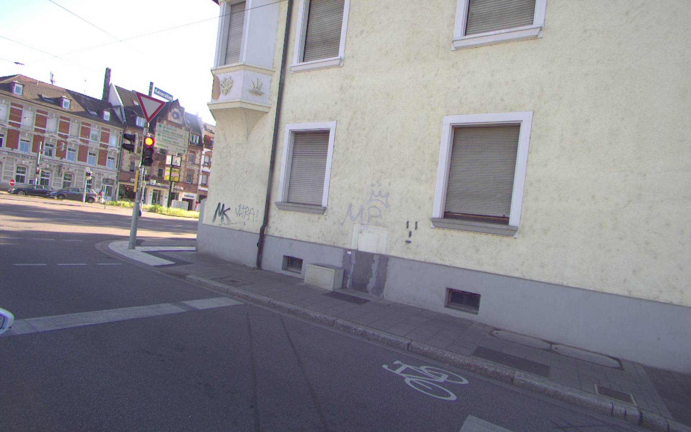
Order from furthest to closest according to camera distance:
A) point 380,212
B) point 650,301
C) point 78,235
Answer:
point 78,235 > point 380,212 > point 650,301

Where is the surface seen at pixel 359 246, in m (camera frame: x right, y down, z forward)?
(0.27, 0.43, 7.65)

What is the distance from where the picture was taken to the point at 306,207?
27.2ft

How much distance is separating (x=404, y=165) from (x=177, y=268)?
566cm

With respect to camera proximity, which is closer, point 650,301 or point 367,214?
point 650,301

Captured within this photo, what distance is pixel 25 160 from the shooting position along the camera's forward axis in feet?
148

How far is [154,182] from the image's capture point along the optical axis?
57.3m

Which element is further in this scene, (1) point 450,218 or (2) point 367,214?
(2) point 367,214

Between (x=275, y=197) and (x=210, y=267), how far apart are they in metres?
2.27

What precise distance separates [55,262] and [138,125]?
6433 cm

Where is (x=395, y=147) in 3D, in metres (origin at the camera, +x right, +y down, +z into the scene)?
(1.00, -1.56, 7.32)

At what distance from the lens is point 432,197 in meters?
6.89

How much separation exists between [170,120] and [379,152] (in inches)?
2464

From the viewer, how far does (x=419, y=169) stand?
23.1 ft

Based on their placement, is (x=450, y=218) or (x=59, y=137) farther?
(x=59, y=137)

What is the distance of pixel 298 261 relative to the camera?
8634 millimetres

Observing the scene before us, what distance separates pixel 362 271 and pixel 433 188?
7.20ft

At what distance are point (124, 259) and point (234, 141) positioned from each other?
4025 millimetres

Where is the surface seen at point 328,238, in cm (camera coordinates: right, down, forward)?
(-42, 28, 807)

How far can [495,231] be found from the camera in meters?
6.16

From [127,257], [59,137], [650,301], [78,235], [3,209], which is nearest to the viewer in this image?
[650,301]

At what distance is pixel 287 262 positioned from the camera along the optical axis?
874 centimetres

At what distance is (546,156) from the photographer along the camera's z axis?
5.91 meters
